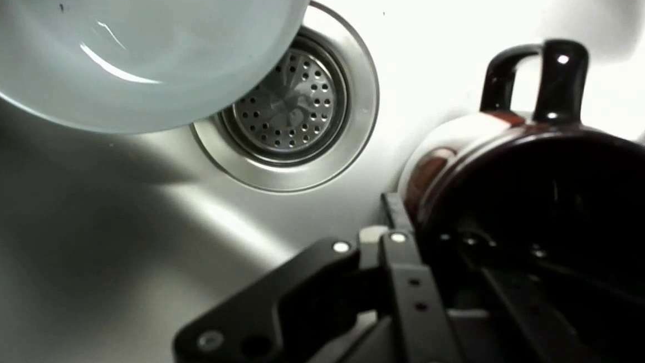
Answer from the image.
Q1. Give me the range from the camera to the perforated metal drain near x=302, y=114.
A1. The depth is 26.2 centimetres.

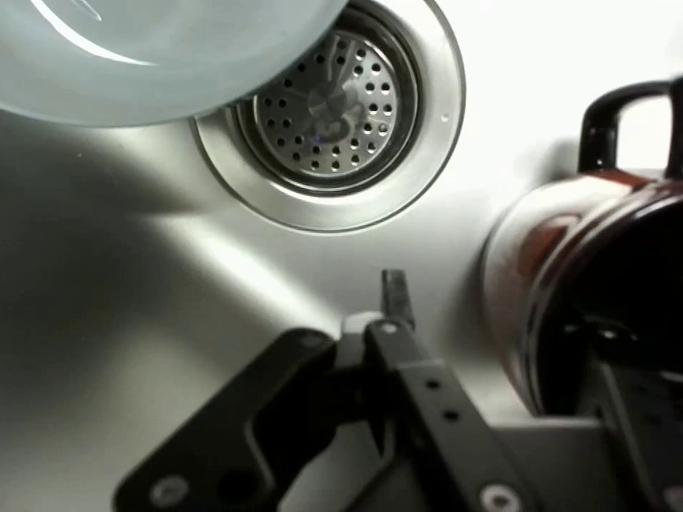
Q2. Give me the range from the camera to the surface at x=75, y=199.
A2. The depth is 24.0 centimetres.

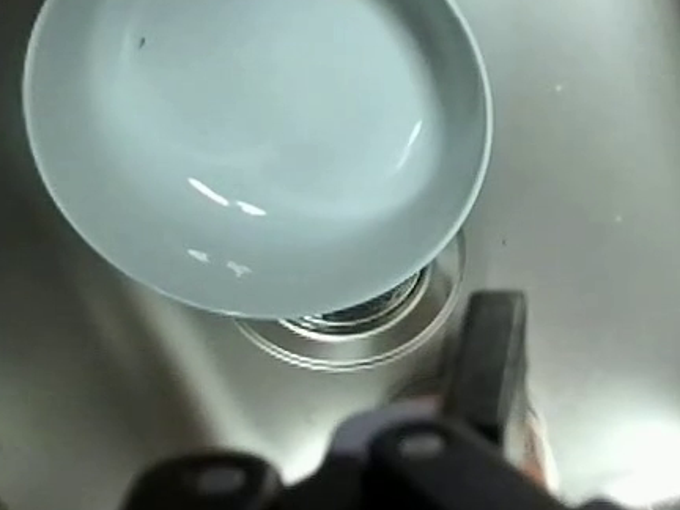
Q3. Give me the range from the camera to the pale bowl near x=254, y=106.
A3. The depth is 54.4 centimetres.

